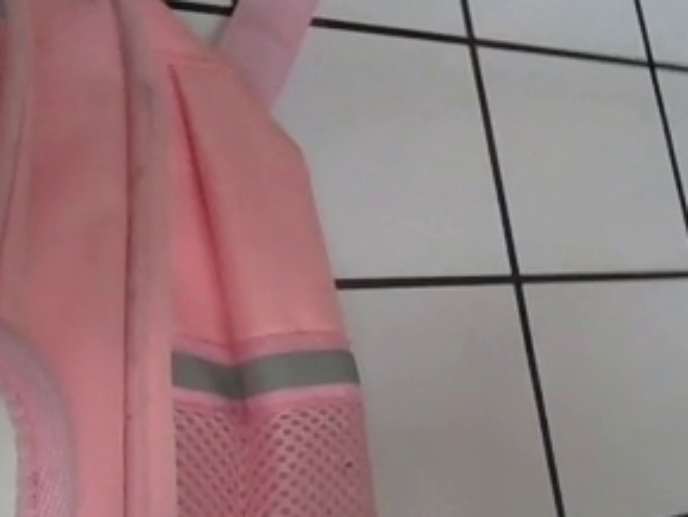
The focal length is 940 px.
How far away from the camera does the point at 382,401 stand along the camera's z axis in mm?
318

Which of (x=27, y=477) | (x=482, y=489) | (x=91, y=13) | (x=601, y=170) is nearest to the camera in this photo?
(x=27, y=477)

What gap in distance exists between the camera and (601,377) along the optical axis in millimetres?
363

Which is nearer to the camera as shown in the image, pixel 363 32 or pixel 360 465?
pixel 360 465

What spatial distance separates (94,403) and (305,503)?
69 mm

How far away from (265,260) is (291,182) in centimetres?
2.6

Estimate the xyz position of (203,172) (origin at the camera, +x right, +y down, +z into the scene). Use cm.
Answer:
(-3.7, -2.2, 25.4)

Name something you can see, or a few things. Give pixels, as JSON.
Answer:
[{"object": "mesh side pocket", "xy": [272, 503]}]

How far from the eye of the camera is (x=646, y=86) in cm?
42.4

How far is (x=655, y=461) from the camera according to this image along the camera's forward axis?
363mm

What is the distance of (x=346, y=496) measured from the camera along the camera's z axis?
0.764ft

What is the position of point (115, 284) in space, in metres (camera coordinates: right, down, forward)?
(-0.045, 0.005, 0.191)

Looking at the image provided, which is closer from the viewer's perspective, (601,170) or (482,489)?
(482,489)

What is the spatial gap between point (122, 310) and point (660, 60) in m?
0.326

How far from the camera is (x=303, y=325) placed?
24.3cm

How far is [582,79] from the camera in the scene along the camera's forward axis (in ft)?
1.333

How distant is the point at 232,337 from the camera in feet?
0.789

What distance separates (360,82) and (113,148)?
0.168m
